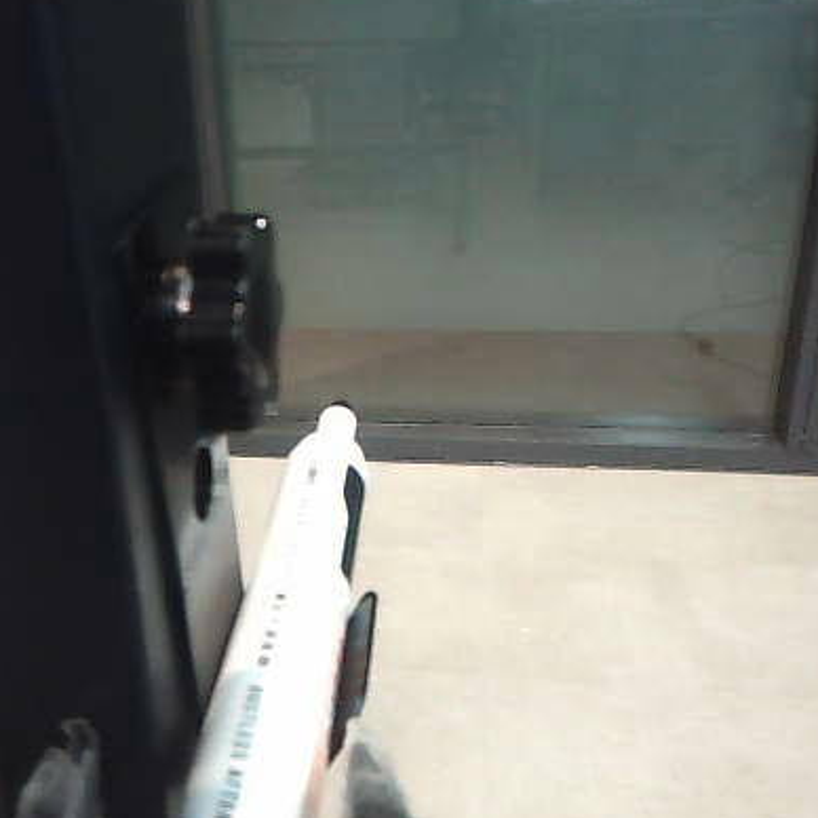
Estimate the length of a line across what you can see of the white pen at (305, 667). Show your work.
Physical span ≈ 1.8 cm
Opposite edges: (231, 645), (368, 686)
Apparent span = √((368 − 231)² + (686 − 645)²) = 143 px
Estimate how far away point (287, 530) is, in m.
0.140
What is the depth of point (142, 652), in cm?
10.0
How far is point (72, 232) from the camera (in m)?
0.081
